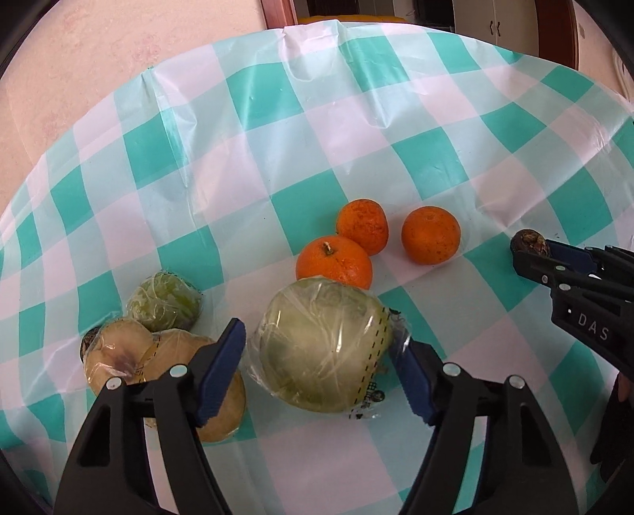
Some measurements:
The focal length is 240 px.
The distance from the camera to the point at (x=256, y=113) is 0.170 m.
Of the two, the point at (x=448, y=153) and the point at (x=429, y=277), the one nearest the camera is the point at (x=429, y=277).
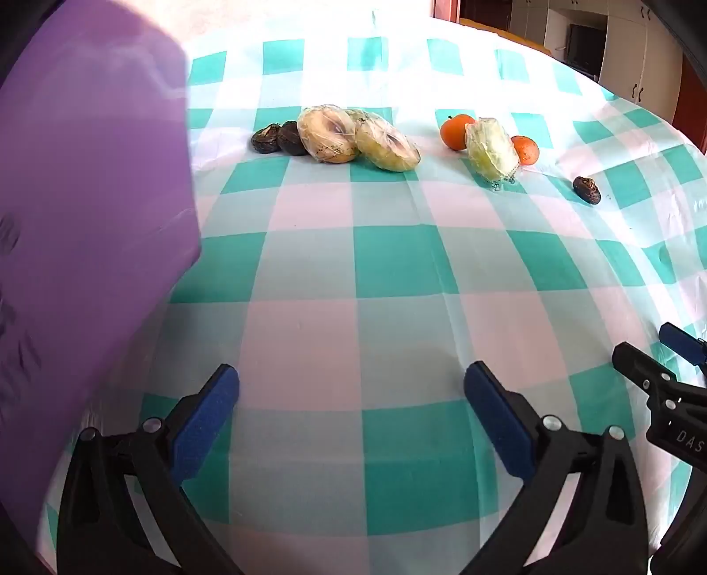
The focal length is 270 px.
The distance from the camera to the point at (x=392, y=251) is 0.162 m.
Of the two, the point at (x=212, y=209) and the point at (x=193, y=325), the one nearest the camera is the point at (x=193, y=325).
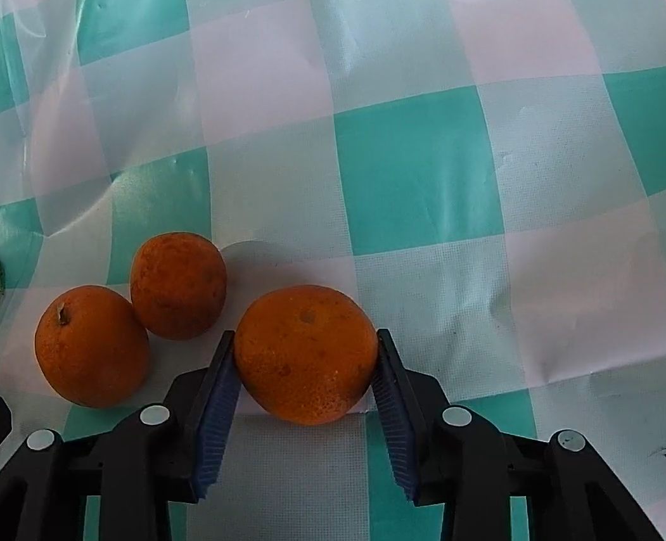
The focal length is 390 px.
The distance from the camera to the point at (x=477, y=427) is 0.076 m.
